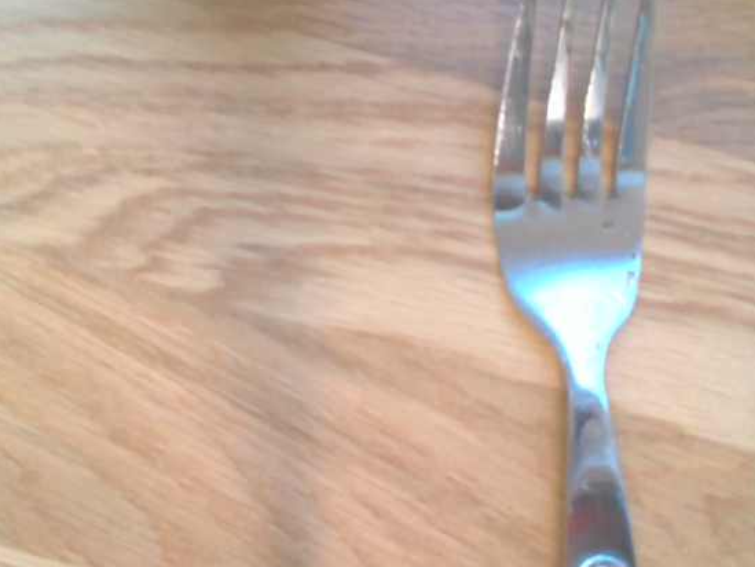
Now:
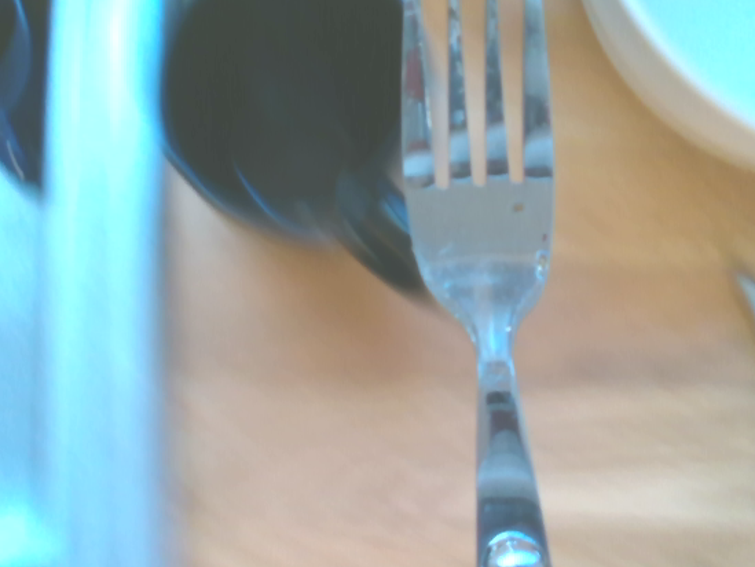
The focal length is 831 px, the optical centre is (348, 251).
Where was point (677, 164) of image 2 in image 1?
out of view
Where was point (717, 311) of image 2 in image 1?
out of view
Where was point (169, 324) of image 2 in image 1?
out of view
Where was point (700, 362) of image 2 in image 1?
out of view
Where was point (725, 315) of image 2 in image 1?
out of view
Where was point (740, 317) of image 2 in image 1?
out of view
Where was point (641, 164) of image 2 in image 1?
out of view
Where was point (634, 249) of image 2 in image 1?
out of view
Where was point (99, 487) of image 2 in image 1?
out of view
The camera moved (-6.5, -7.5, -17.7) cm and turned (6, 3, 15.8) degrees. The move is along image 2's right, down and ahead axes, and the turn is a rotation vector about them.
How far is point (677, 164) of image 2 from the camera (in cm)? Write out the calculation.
Same point in image 1: out of view, so can't triangulate
Estimated depth ≈ 32.1 cm
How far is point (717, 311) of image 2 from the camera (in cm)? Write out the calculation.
Same point in image 1: out of view, so can't triangulate
Estimated depth ≈ 31.3 cm
